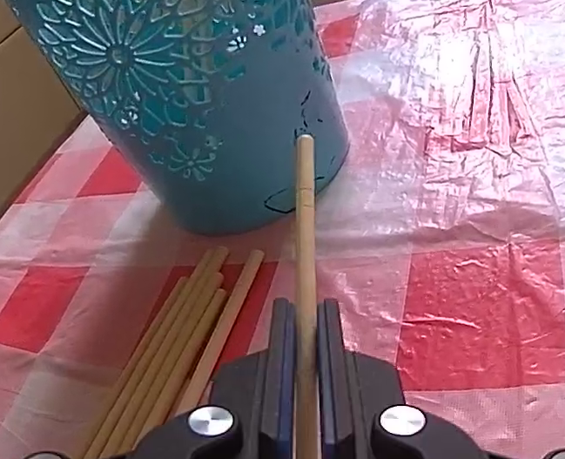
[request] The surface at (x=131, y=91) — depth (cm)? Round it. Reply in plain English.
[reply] The distance between the lens and the surface at (x=131, y=91) is 19 cm.
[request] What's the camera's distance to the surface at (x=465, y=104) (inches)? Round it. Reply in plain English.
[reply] From where the picture was taken, the surface at (x=465, y=104) is about 10 in away.
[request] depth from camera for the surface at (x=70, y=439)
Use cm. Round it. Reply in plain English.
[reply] From the lens, the surface at (x=70, y=439) is about 19 cm away.
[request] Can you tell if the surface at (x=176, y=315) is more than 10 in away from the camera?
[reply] No
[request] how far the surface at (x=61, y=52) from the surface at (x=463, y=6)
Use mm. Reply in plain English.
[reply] distance from the surface at (x=61, y=52) to the surface at (x=463, y=6) is roughly 257 mm
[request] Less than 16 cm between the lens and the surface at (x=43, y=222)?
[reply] No
